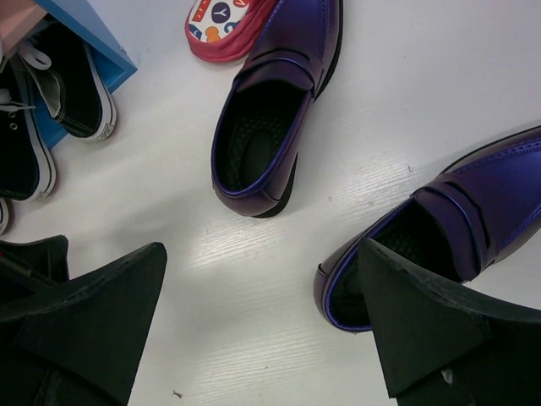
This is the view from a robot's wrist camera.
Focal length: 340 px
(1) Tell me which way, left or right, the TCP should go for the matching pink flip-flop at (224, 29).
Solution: That's left.
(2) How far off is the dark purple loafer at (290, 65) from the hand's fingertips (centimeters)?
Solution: approx 21.4 cm
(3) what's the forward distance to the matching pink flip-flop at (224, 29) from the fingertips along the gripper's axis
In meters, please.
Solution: Around 0.320 m to go.
